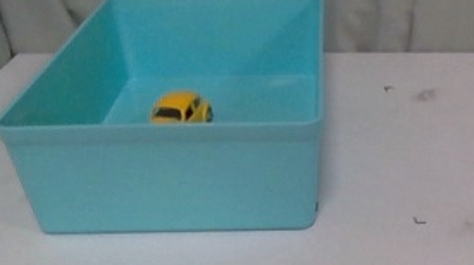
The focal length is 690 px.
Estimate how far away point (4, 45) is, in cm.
80.2
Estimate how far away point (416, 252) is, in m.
0.518
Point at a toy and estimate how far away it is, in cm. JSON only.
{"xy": [181, 105], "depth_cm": 65.1}
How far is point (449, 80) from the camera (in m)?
0.802
